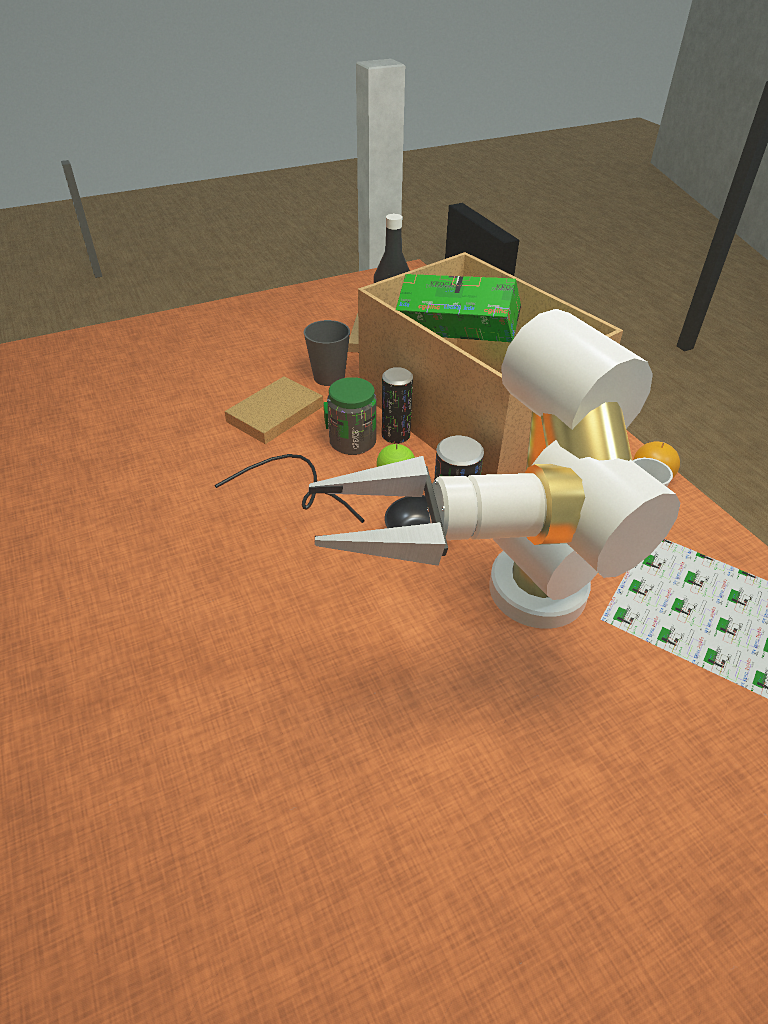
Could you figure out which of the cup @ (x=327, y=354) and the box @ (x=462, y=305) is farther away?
cup
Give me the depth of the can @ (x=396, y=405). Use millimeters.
1199
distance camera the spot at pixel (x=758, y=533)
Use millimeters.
2437
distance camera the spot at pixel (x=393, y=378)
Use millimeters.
1177
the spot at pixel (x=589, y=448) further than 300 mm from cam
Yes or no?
yes
